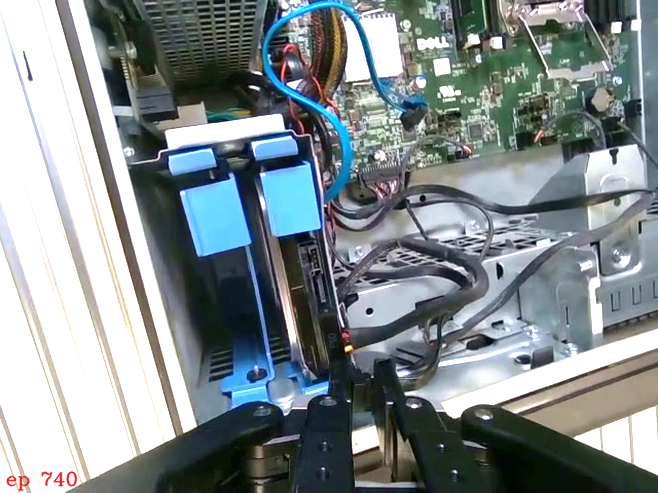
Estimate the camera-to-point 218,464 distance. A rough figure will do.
Approx. 4 in.
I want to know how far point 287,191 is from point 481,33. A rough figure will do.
Approx. 9 in.
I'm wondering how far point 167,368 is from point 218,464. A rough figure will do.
Approx. 3 in.
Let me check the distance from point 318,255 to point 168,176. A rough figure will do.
Approx. 3 in.
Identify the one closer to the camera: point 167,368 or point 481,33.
Point 167,368.
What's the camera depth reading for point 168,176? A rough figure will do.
Approx. 6 in.
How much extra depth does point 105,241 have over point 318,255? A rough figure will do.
Approx. 5 in.
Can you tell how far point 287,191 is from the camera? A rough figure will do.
Approx. 6 in.
